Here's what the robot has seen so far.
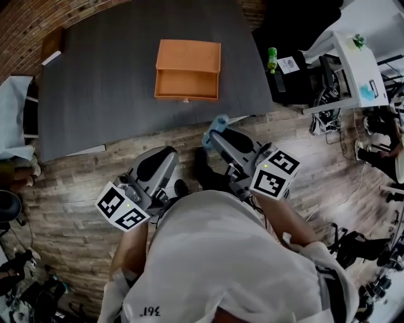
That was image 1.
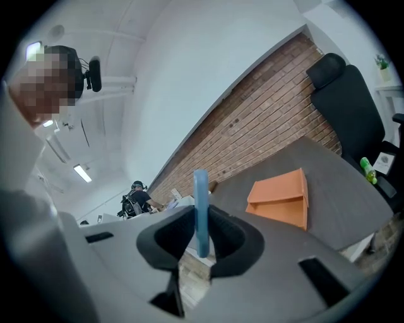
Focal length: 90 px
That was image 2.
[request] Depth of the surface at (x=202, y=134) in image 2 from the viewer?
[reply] 40.7 inches
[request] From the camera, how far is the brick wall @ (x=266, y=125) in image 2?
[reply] 26.6 inches
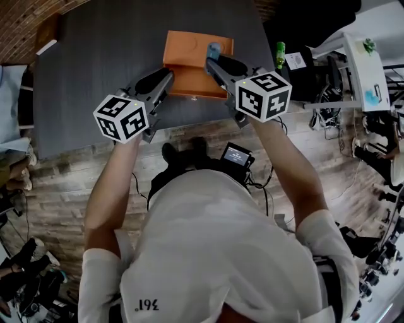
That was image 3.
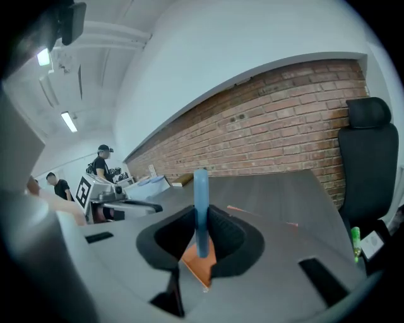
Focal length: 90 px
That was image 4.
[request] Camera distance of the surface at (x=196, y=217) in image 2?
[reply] 3.8 inches
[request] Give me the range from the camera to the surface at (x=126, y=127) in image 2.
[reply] 69.5 inches
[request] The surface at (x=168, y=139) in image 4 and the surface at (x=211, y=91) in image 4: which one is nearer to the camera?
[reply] the surface at (x=211, y=91) in image 4
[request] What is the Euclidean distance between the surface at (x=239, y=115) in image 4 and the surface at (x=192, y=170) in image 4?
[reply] 28.6 inches
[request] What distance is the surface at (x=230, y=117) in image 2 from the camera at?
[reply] 31.6 inches
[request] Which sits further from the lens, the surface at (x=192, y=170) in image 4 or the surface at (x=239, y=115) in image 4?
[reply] the surface at (x=192, y=170) in image 4
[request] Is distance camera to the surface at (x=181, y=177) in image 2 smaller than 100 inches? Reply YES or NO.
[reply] YES
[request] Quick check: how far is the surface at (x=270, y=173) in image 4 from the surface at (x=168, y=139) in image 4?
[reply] 44.0 inches
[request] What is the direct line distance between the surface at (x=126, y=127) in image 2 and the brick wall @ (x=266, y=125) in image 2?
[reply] 99.9 inches
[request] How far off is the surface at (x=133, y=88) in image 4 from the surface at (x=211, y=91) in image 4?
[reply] 55.6 inches
